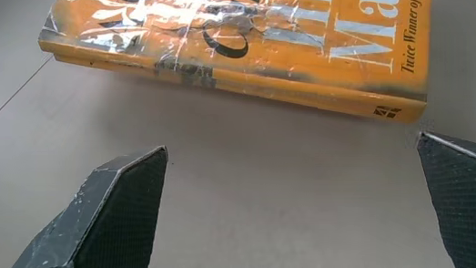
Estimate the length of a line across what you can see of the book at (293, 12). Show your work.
True size ≈ 22.0 cm
Opposite edges: (54, 1), (429, 19)
Apparent size = √((429 − 54)² + (19 − 1)²) = 375 px
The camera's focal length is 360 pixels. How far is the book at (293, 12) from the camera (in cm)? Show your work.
Distance from the camera = focal length × true size ÷ apparent size = 360 × 22.0 ÷ 375 = 21.1 cm
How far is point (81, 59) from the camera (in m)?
0.208
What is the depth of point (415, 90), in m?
0.183
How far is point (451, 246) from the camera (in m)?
0.086
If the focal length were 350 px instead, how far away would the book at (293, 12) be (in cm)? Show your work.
Distance from the camera = focal length × true size ÷ apparent size = 350 × 22.0 ÷ 375 = 20.5 cm
